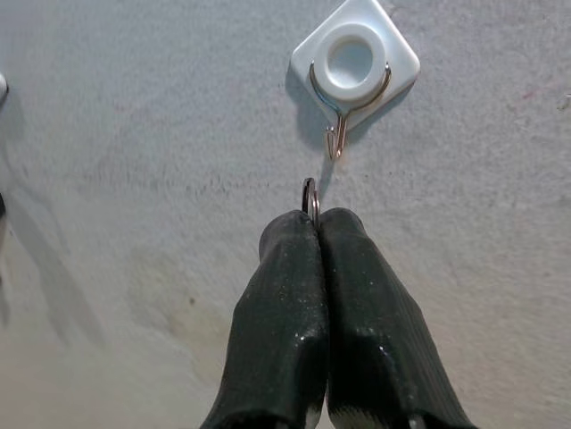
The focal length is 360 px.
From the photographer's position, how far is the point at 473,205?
0.142 meters

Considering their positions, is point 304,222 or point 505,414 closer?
point 304,222

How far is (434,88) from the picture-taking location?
13.8cm

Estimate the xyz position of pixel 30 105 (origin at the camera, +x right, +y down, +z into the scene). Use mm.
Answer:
(-162, -66, 229)

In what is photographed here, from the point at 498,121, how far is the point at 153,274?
0.197 m

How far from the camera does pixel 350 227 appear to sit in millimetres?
86

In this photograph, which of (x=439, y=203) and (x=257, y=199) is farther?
(x=257, y=199)

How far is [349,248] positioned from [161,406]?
23.6 cm

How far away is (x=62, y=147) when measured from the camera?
22.7 cm

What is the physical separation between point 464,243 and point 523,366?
0.186 ft

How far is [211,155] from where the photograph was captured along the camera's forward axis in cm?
18.6

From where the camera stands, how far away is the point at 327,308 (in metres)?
0.063

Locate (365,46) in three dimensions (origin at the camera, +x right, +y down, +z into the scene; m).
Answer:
(0.031, -0.063, 0.139)

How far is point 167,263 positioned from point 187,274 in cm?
1.5

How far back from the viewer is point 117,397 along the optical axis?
0.263 m

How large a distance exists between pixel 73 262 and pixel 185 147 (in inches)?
5.08

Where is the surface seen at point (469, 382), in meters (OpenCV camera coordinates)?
(0.081, 0.076, 0.159)

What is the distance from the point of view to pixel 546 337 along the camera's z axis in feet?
0.467

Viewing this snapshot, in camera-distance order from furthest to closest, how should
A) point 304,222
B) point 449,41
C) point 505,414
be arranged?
point 505,414
point 449,41
point 304,222

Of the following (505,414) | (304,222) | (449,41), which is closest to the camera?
(304,222)

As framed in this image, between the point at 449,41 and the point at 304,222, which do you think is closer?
the point at 304,222

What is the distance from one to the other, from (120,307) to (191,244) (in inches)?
3.21

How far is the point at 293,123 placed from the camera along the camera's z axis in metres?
0.164
